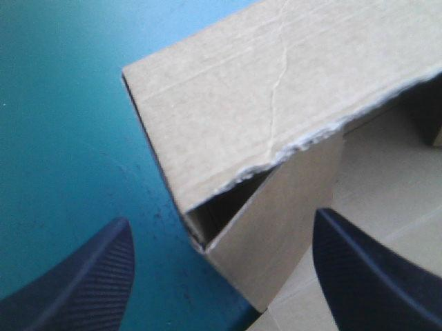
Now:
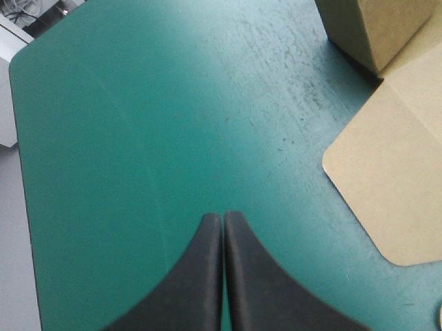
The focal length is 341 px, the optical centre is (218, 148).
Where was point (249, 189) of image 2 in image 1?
out of view
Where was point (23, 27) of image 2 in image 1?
out of view
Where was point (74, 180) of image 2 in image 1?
out of view
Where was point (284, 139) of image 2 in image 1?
out of view
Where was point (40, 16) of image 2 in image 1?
out of view
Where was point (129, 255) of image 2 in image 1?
out of view
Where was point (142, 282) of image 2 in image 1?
out of view
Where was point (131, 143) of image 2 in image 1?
out of view
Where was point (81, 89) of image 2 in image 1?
out of view
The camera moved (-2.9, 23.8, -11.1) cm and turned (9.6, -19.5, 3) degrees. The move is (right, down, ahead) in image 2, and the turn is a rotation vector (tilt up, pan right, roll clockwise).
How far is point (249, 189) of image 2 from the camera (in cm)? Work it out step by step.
Match in image 1: out of view, so can't triangulate
Depth ≈ 38.3 cm
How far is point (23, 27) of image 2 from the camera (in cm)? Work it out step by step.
Match in image 1: out of view, so can't triangulate
Depth ≈ 189.2 cm
